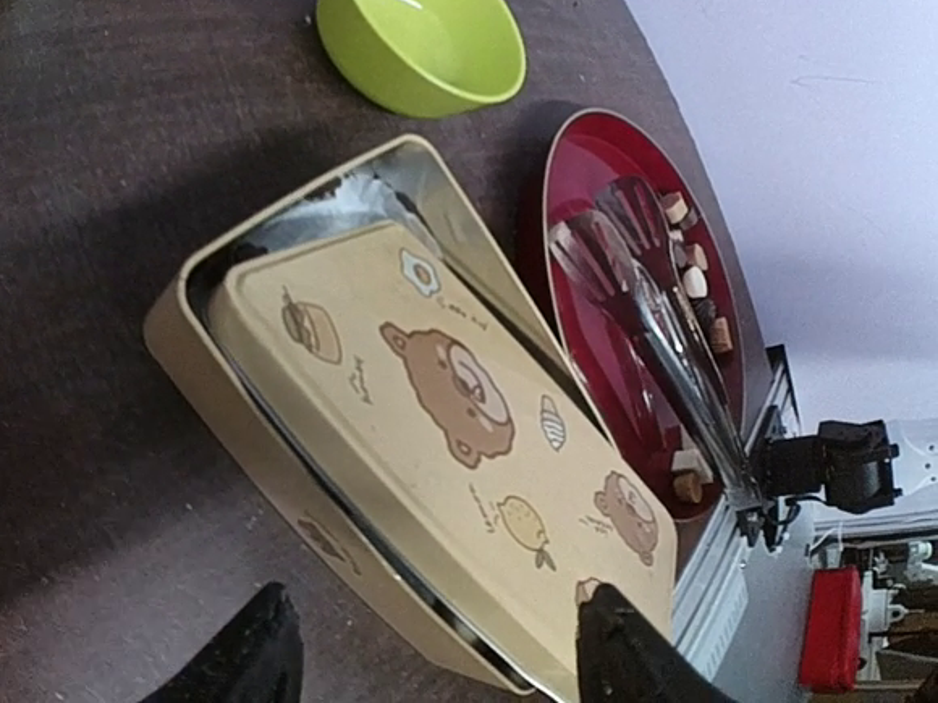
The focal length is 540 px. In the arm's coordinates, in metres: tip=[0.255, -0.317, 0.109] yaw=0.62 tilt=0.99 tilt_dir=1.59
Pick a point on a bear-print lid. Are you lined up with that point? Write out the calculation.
Bear-print lid: at (437, 427)
Where the gripper would land if lowered straight down: (247, 560)
Gap right in the picture ≈ 0.033 m
Gap up in the picture ≈ 0.044 m
Picture right, in the arm's axes = (cos(yaw), sin(yaw)) = (cos(0.62), sin(0.62)) = (0.814, 0.581)
Picture up, in the arm's axes = (-sin(yaw), cos(yaw)) = (-0.581, 0.814)
Move = gap right × picture right + gap up × picture up = 0.033 × (0.814, 0.581) + 0.044 × (-0.581, 0.814) = (0.001, 0.055) m
New position = tip + move = (0.255, -0.317) + (0.001, 0.055) = (0.256, -0.262) m
Length of the move = √(0.001² + 0.055²) = 0.055 m
Lined up (within 0.02 m)? 0.055 ≥ 0.02, so no
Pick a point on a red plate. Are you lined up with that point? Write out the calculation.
Red plate: at (599, 149)
Where the gripper would land if lowered straight down: (247, 560)
Gap right in the picture ≈ 0.237 m
Gap up in the picture ≈ 0.280 m
Picture right, in the arm's axes = (cos(yaw), sin(yaw)) = (cos(0.62), sin(0.62)) = (0.814, 0.581)
Picture up, in the arm's axes = (-sin(yaw), cos(yaw)) = (-0.581, 0.814)
Move = gap right × picture right + gap up × picture up = 0.237 × (0.814, 0.581) + 0.280 × (-0.581, 0.814) = (0.030, 0.366) m
New position = tip + move = (0.255, -0.317) + (0.030, 0.366) = (0.285, 0.049) m
Length of the move = √(0.030² + 0.366²) = 0.367 m
Lined up (within 0.02 m)? 0.367 ≥ 0.02, so no
